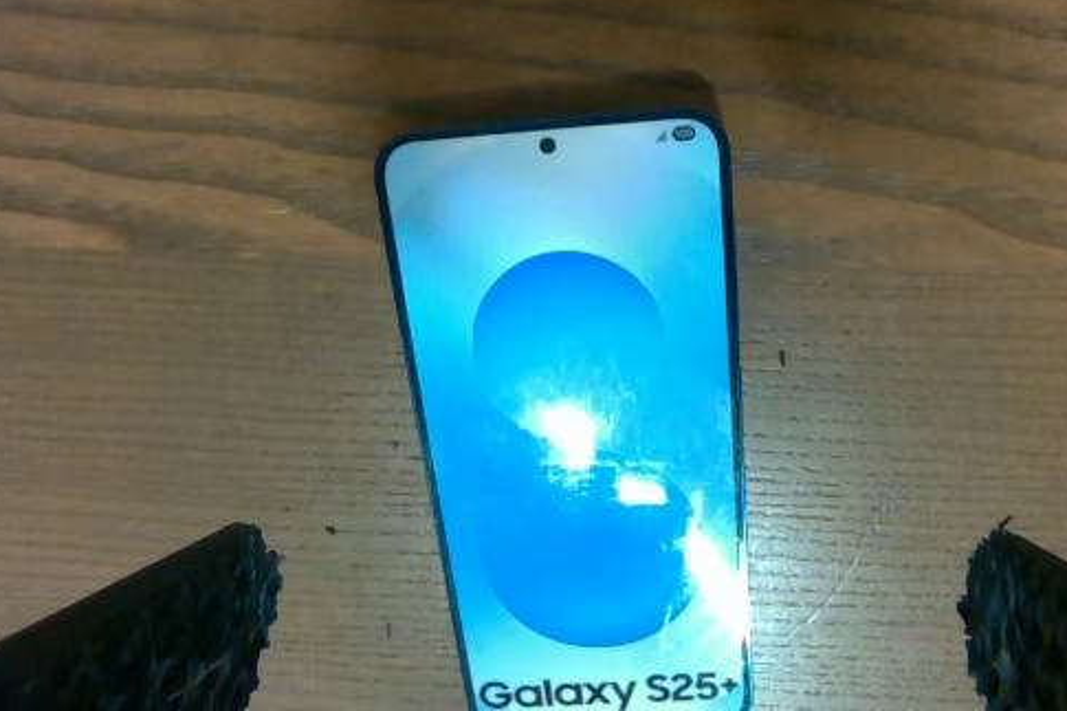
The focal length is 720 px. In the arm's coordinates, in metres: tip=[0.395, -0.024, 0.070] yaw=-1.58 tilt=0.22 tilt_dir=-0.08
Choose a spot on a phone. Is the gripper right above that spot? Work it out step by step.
Phone: at (566, 414)
Where the gripper would land: (617, 388)
Gap right in the picture ≈ -0.012 m
Gap up in the picture ≈ -0.007 m
Picture right, in the arm's axes = (cos(yaw), sin(yaw)) = (cos(-1.58), sin(-1.58)) = (-0.009, -1.000)
Picture up, in the arm's axes = (-sin(yaw), cos(yaw)) = (1.000, -0.009)
Move = gap right · picture right + gap up · picture up = -0.012 · (-0.009, -1.000) + (-0.007) · (1.000, -0.009) = (-0.007, 0.012) m
Goal = tip + move = (0.395, -0.024) + (-0.007, 0.012) = (0.388, -0.012) m
Length of the move = √((-0.007)² + 0.012²) = 0.014 m
Lined up (within 0.02 m)? 0.014 < 0.02, so yes
